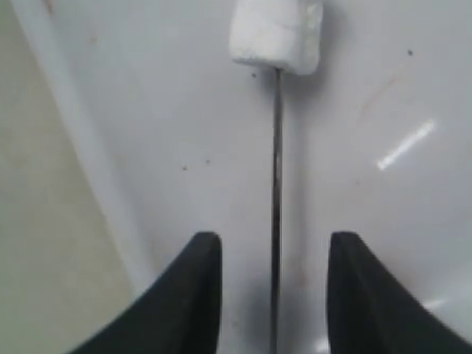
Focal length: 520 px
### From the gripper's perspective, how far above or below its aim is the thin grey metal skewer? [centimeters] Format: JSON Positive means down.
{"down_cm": -3.1}

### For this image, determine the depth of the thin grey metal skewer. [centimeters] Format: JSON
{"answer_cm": 13.2}

